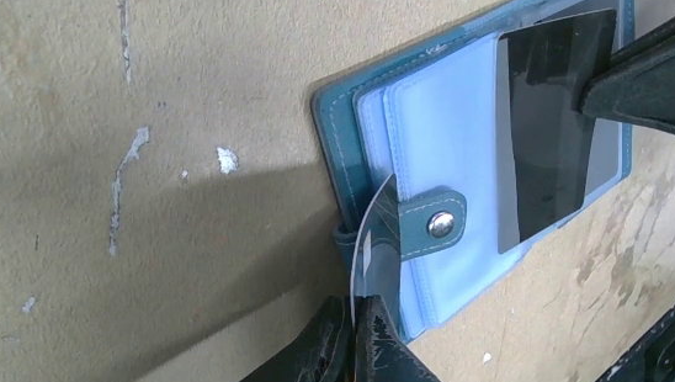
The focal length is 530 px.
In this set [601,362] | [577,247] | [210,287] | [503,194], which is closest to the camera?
[210,287]

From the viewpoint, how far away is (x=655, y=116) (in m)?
0.192

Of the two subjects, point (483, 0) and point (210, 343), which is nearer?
point (210, 343)

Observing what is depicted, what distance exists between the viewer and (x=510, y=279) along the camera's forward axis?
23.0cm

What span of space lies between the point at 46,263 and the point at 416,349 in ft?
0.447

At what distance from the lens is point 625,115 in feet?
0.640

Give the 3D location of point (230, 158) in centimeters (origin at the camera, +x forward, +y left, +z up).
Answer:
(13.6, 2.6, 0.8)

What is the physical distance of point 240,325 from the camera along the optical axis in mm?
152

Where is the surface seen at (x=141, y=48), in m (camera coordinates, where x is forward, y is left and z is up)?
(0.117, 0.041, 0.030)

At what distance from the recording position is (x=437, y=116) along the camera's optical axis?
16.3 cm

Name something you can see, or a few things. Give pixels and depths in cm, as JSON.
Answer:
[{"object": "round metal snap", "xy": [444, 227], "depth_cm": 17.4}]

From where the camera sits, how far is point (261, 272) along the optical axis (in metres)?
0.151

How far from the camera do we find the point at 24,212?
0.113 meters

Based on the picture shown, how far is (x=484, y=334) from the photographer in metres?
0.231

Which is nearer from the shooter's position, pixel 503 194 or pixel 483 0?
pixel 483 0

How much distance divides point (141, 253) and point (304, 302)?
5.3 centimetres

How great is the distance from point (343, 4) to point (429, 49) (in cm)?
3.3

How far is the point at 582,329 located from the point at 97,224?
271 millimetres
